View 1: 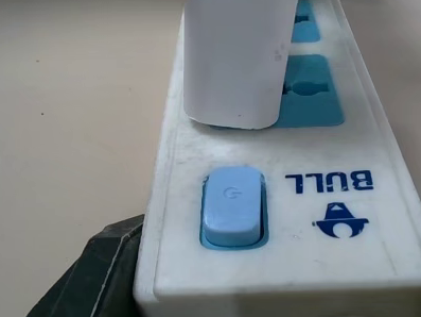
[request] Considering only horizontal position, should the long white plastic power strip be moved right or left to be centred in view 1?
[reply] left
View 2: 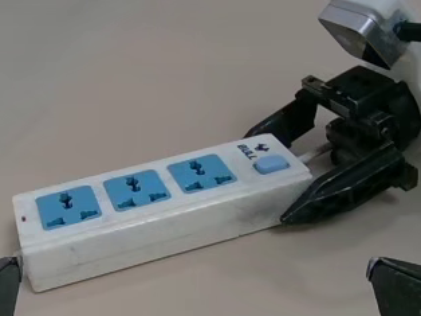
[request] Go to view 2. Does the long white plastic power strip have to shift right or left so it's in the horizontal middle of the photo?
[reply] right
